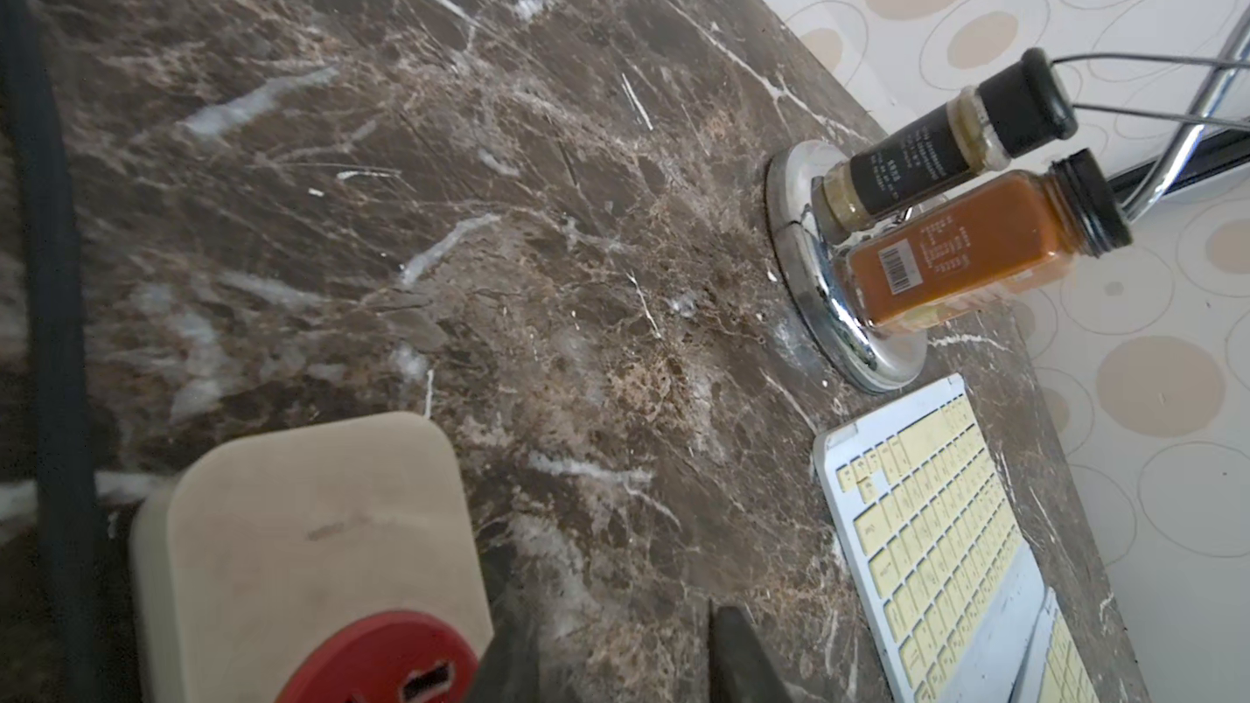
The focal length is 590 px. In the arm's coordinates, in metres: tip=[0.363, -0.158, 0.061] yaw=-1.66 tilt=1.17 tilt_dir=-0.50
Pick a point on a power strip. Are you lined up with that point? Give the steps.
Power strip: at (311, 511)
Where the gripper would land if lowered straight down: (452, 651)
Error right in the picture ≈ -0.044 m
Error up in the picture ≈ 0.016 m
Picture right, in the arm's axes = (cos(yaw), sin(yaw)) = (cos(-1.66), sin(-1.66)) = (-0.089, -0.996)
Picture up, in the arm's axes = (-sin(yaw), cos(yaw)) = (0.996, -0.089)
Move = error right × picture right + error up × picture up = -0.044 × (-0.089, -0.996) + 0.016 × (0.996, -0.089) = (0.020, 0.042) m
Target = tip + move = (0.363, -0.158) + (0.020, 0.042) = (0.383, -0.116) m
Length of the move = √(0.020² + 0.042²) = 0.047 m
Lined up (within 0.02 m)? 0.047 ≥ 0.02, so no
